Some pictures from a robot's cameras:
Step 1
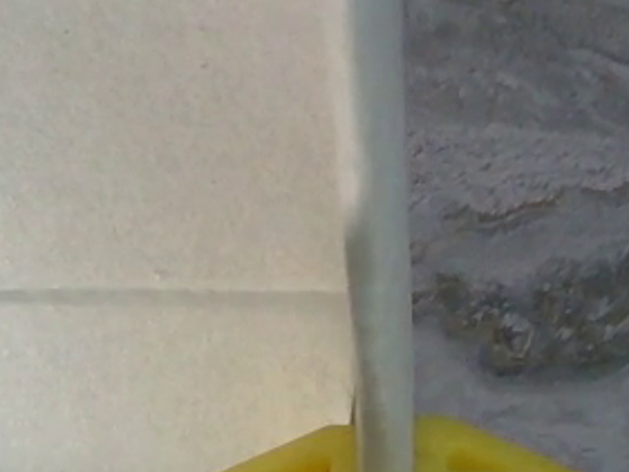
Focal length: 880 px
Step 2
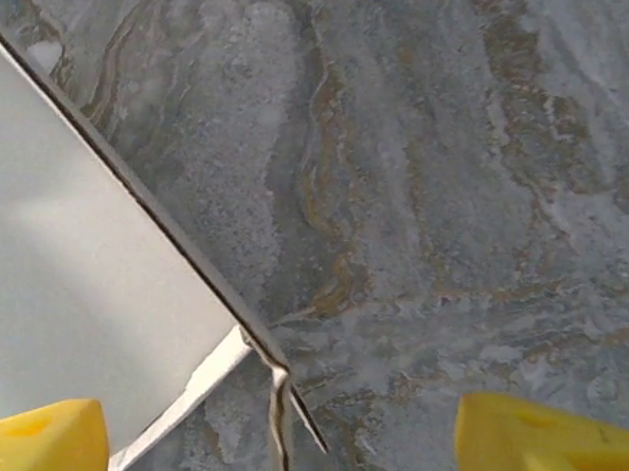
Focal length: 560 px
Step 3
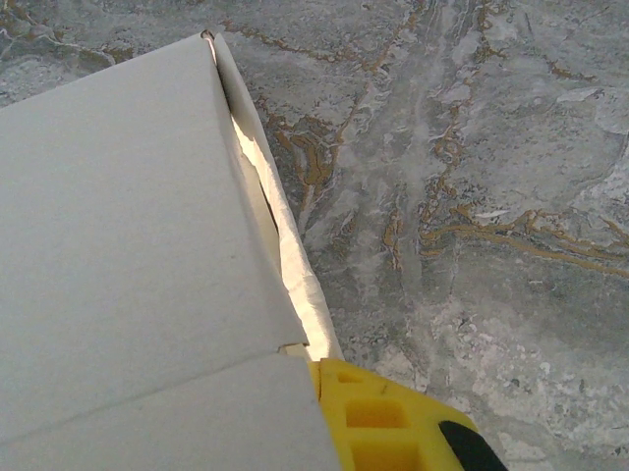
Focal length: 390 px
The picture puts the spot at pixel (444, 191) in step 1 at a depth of 336 mm.
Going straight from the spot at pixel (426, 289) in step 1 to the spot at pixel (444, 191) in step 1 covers 38 mm.
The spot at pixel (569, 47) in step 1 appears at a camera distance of 350 mm.
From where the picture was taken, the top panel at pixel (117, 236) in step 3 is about 86 mm away.
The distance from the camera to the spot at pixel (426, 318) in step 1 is 336 mm.
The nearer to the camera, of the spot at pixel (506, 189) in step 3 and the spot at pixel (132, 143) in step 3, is the spot at pixel (132, 143) in step 3.
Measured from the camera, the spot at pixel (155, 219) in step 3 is 87 mm away.
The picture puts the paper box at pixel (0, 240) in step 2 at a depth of 271 mm.
